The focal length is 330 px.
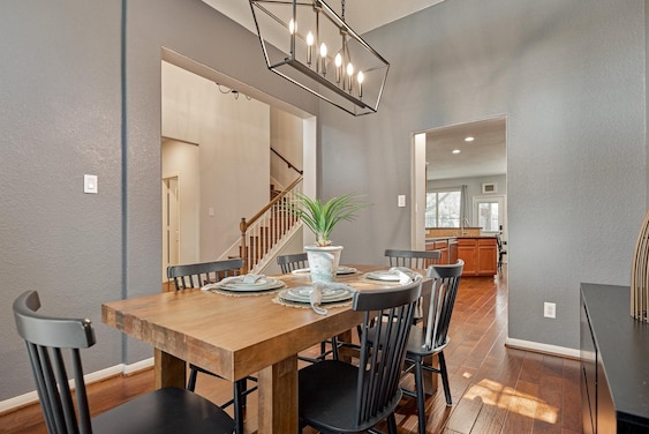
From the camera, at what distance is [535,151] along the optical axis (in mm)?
2782

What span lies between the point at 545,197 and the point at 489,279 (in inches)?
171

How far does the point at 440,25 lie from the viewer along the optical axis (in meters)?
3.34

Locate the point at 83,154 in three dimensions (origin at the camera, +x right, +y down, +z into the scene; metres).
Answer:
(-1.61, -0.42, 2.21)

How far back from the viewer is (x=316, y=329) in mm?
1025

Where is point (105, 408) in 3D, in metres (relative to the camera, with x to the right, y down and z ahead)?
(-1.27, 1.11, 1.88)

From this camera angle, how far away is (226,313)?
3.69 ft

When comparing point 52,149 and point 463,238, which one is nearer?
point 52,149

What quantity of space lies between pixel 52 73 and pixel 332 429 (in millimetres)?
2572

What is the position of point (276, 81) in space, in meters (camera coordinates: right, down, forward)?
(-0.53, -1.47, 3.67)

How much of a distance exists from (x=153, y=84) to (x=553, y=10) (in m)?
3.25

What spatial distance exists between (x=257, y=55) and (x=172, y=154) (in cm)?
331

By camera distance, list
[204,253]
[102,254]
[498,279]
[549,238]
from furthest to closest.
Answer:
[498,279] > [204,253] > [549,238] > [102,254]

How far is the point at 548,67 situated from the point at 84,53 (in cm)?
347

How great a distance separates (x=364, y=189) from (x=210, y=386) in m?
2.52

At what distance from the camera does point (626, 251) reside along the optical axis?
95.0 inches

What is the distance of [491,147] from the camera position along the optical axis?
7.04 meters

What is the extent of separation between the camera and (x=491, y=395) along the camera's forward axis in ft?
6.59

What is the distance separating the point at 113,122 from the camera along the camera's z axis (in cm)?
238

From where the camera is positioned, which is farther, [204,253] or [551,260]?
[204,253]

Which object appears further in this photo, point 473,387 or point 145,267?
point 145,267

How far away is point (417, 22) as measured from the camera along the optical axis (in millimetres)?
3495

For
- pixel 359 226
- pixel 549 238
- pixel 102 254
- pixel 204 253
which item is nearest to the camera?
pixel 102 254
